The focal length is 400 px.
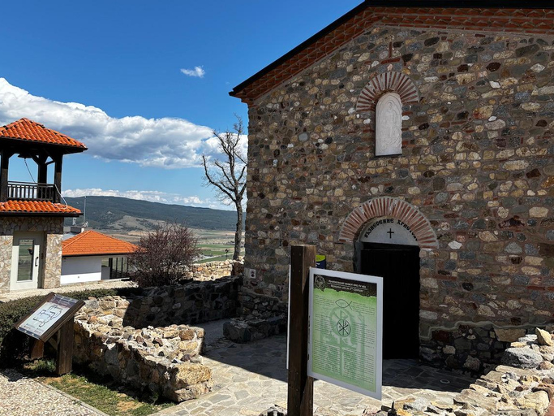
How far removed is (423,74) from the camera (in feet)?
26.5

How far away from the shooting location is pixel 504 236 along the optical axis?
7.02 metres

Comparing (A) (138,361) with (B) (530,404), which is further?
(A) (138,361)

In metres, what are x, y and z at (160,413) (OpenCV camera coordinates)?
(-1.74, 3.07, 5.95)

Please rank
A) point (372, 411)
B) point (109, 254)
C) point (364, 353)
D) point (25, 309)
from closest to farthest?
point (364, 353) < point (372, 411) < point (25, 309) < point (109, 254)

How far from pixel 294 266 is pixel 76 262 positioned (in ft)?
63.6

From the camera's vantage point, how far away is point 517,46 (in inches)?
278

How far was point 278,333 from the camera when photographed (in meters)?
10.1

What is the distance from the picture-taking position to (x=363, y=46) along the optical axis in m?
9.07

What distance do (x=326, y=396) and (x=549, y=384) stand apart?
312 cm

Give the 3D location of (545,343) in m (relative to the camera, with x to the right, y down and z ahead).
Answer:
(3.97, 1.99, 5.80)

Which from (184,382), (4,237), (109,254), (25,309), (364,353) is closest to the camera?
(364,353)

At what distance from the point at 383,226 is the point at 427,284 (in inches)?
63.2

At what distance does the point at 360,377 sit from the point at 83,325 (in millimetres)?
6764

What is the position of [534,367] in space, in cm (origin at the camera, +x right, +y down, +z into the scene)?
(341, 211, 520)

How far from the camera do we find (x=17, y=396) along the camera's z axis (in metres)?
7.05

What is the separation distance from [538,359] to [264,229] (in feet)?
22.9

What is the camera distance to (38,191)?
55.4 feet

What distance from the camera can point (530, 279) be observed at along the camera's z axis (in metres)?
6.75

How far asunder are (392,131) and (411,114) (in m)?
0.59

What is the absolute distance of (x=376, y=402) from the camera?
6.15 metres

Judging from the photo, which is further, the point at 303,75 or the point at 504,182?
the point at 303,75
